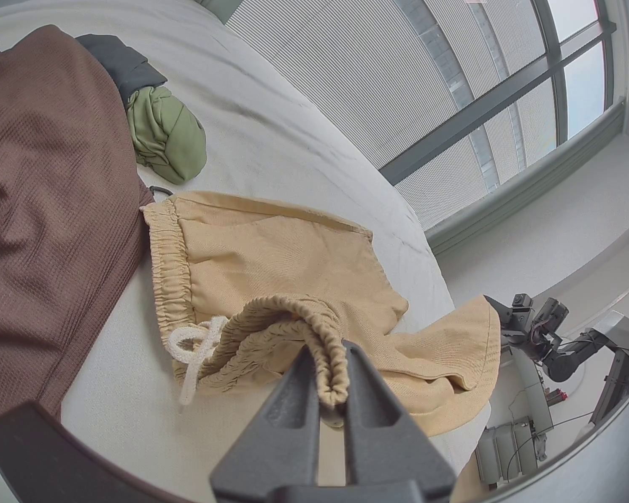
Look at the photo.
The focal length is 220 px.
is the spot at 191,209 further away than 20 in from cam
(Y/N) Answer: N.
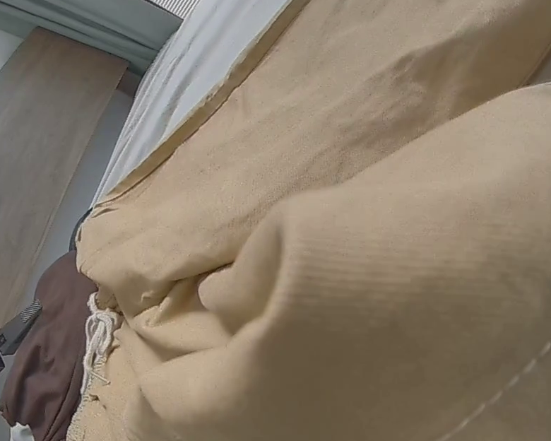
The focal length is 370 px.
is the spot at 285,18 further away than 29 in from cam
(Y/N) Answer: N.
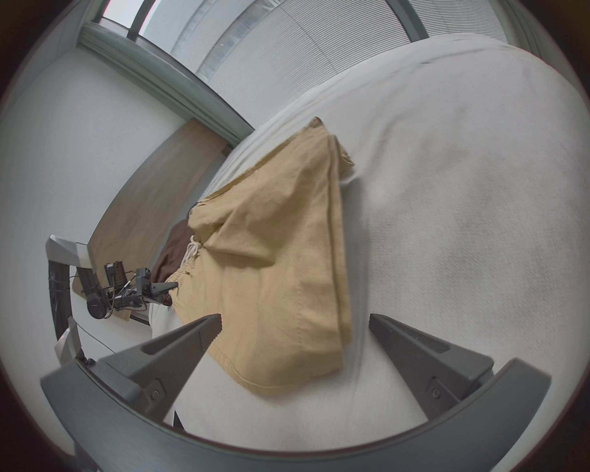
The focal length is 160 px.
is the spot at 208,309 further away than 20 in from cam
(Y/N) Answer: N.
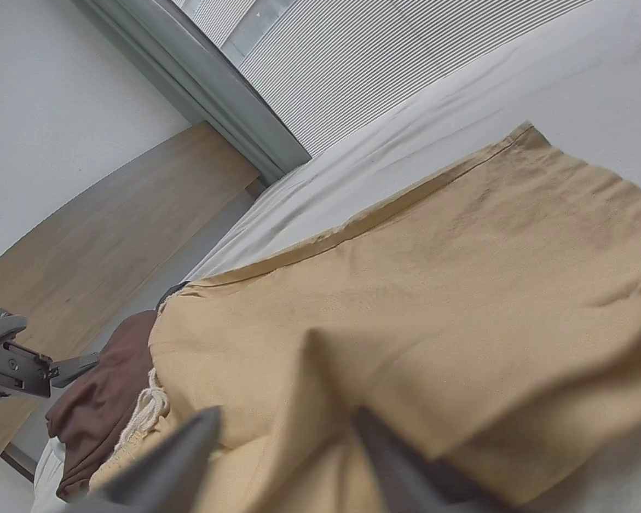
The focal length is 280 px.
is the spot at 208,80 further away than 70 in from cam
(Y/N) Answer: N.
